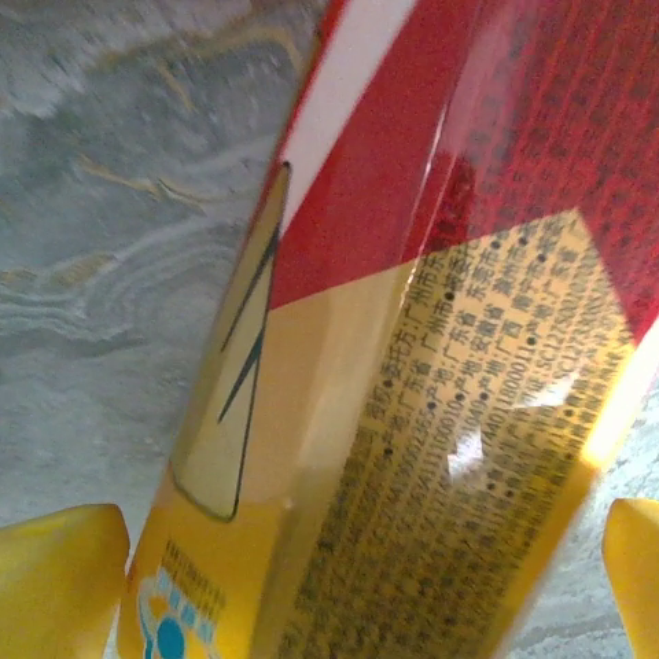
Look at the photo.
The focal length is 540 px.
Query: Up or down, in the image from the gripper's camera, to point the fingers at the red-and-yellow bottle near (459,345)?
A) down
B) up
Result: B) up
Query: Which side would I find the red-and-yellow bottle near (459,345) on relative to my fingers, left or right?
A) right
B) left
Result: A) right
